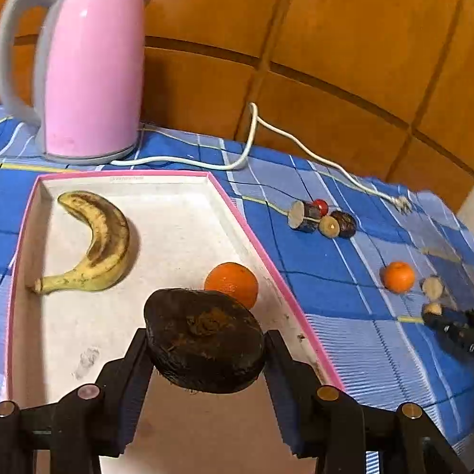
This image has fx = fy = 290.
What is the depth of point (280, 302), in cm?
21.2
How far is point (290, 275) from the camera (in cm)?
27.5
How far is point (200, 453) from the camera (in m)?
0.141
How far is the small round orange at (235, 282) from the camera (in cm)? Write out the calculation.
True size ≈ 3.8 cm
Edges: (210, 271), (258, 292)
Apparent size = √((258 − 210)² + (292 − 271)²) = 52 px
Depth = focal length × true size ÷ apparent size = 290 × 3.8 ÷ 52 = 21.2 cm
